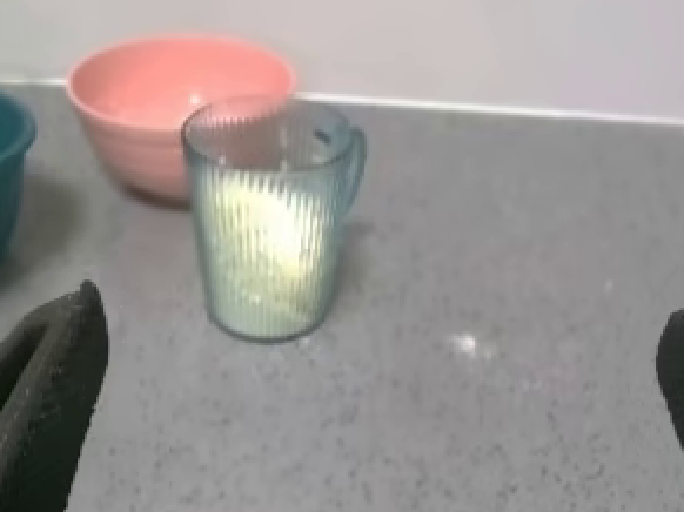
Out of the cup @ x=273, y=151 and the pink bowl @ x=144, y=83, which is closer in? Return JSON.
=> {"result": "cup"}
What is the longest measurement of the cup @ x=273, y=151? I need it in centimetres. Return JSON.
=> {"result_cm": 13.1}
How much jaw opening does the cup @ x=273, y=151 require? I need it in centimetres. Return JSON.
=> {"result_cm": 7.5}
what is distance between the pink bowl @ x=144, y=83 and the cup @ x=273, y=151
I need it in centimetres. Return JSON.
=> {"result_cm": 17.2}
